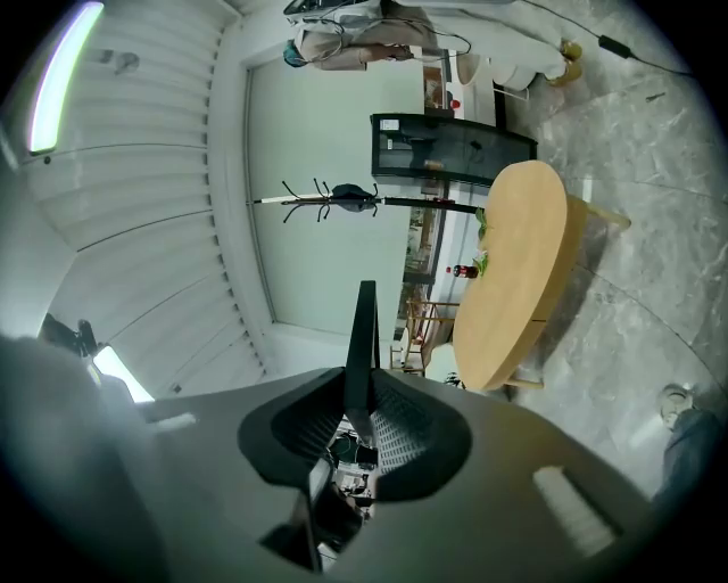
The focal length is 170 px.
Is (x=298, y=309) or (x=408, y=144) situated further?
(x=298, y=309)

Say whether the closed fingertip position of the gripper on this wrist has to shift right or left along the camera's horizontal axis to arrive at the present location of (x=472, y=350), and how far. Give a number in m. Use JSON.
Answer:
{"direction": "right", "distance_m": 0.534}

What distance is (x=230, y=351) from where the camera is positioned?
1.904m

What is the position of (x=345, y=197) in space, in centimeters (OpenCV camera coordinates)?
(-9.6, -58.8, 104.1)

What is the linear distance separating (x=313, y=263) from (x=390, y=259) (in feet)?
2.750

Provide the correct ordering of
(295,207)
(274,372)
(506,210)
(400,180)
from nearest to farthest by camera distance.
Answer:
(506,210), (400,180), (295,207), (274,372)

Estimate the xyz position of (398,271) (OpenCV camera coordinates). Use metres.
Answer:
(0.391, -0.161, 1.699)

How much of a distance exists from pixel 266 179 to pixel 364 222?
1.156 metres

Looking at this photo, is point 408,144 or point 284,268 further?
point 284,268

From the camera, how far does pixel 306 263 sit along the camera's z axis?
1.859m

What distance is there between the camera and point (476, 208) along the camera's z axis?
91.5 cm

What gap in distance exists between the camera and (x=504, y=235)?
1.709 feet

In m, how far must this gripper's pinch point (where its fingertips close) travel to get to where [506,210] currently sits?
0.768

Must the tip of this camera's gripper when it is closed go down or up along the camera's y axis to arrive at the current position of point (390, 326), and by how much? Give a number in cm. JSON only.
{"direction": "down", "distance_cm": 41.5}

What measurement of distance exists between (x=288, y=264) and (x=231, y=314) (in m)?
1.060

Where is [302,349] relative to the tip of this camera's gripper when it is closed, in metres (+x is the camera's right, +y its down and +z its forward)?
(-0.796, 0.799, 2.120)

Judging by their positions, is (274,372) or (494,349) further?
(274,372)

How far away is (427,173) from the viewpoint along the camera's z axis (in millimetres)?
820

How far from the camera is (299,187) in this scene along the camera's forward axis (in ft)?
4.892

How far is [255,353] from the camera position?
2.382 metres

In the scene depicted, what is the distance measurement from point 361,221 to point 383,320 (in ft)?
3.754

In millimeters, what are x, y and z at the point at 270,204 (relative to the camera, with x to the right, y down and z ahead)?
(-970, -898, 1620)

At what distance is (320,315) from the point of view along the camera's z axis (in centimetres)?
215.7

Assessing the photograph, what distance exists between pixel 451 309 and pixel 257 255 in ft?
7.467

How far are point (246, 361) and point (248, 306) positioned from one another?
0.926m

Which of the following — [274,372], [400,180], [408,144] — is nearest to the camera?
[408,144]

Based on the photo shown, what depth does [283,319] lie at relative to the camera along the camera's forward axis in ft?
7.641
